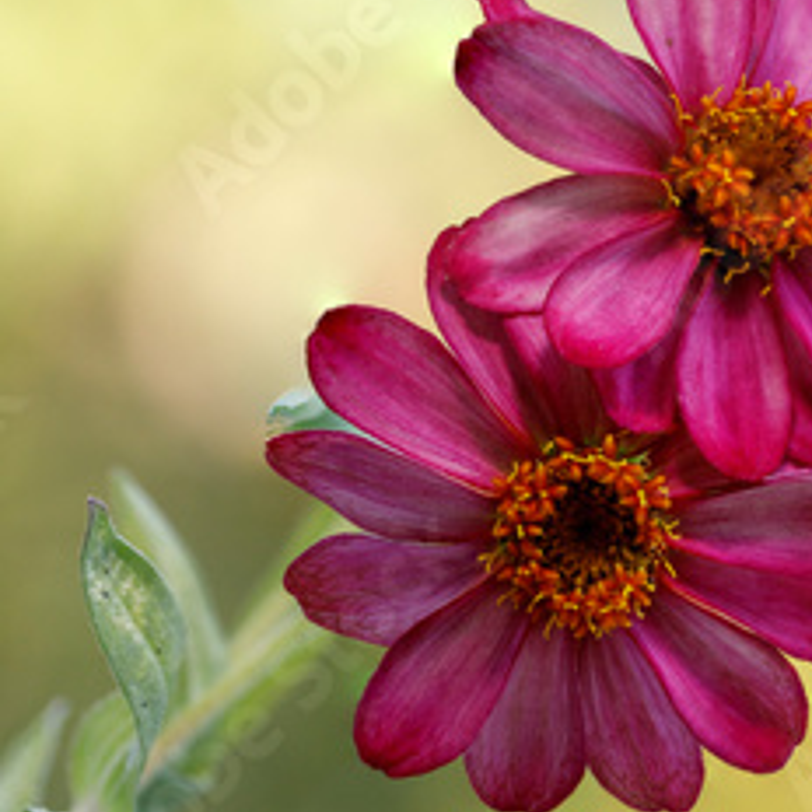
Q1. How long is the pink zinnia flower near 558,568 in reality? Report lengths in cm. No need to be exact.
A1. 4 cm

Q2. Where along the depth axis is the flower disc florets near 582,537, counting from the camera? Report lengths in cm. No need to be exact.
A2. 18 cm

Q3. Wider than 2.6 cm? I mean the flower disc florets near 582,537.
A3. no

